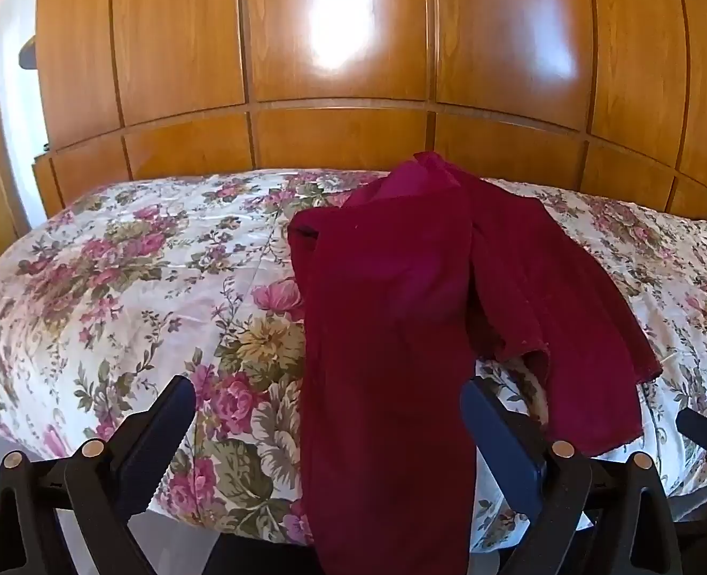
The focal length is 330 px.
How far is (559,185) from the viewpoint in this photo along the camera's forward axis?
0.621 m

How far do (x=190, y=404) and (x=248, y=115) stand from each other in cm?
70.5

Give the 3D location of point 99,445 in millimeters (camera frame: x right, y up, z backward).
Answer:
(-62, -39, -56)

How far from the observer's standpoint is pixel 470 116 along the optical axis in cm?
58.0

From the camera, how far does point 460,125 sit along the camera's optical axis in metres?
0.596

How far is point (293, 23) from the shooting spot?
0.504 m

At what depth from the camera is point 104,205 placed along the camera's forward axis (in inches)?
19.94

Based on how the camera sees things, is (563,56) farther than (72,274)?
Yes

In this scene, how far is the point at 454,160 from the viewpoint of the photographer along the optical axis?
639 millimetres

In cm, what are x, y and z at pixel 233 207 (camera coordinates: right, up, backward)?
(-18.3, 12.5, -47.4)

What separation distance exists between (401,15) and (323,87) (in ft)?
0.752

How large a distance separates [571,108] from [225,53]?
2.484 ft

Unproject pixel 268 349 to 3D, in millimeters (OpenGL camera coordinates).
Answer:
(-64, -47, -240)

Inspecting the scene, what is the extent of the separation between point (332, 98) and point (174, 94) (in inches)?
15.28

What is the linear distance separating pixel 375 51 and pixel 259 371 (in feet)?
2.034

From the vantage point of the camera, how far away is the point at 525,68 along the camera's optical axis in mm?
491

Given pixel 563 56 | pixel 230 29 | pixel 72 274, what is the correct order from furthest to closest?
pixel 230 29, pixel 563 56, pixel 72 274

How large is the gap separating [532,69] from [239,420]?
75.2cm

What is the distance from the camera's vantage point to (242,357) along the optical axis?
0.233 metres

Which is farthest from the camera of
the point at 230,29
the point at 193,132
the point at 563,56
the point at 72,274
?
the point at 193,132

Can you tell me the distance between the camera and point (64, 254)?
1.220ft

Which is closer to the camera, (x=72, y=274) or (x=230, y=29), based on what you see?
(x=72, y=274)

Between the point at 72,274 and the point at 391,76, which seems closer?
the point at 72,274
